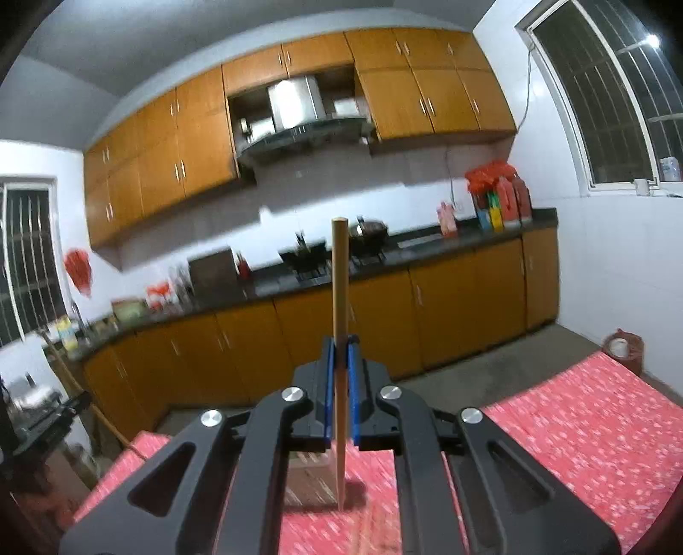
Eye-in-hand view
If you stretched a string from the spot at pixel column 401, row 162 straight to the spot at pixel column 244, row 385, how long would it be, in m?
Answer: 1.92 meters
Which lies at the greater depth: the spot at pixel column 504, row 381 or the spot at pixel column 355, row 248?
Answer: The spot at pixel column 355, row 248
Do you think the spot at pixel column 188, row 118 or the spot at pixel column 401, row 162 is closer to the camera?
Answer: The spot at pixel column 188, row 118
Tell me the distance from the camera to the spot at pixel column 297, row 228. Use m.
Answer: 1.89 meters
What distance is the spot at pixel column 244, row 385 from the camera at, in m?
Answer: 1.50 meters
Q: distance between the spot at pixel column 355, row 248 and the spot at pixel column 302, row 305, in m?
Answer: 0.49 meters
